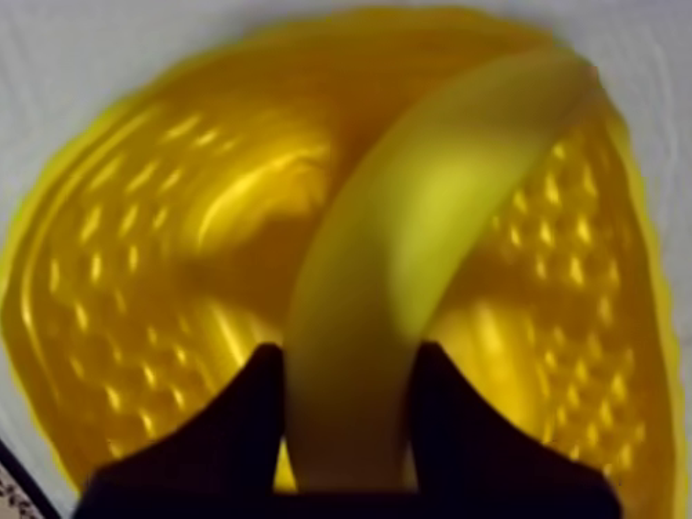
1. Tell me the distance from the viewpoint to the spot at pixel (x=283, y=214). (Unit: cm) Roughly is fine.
Its depth is about 22 cm.
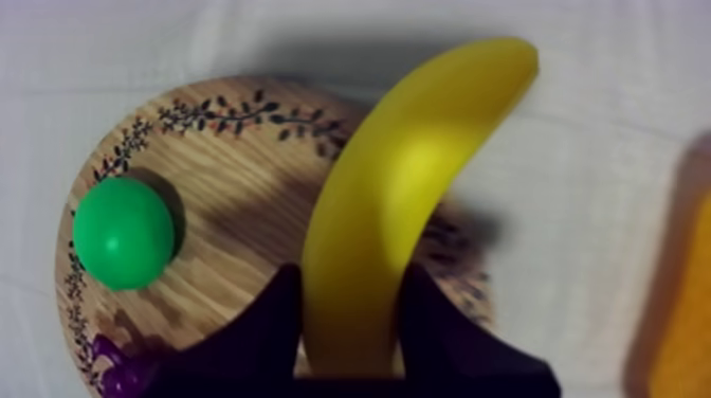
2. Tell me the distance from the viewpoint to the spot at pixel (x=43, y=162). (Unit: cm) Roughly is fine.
Its depth is about 24 cm.
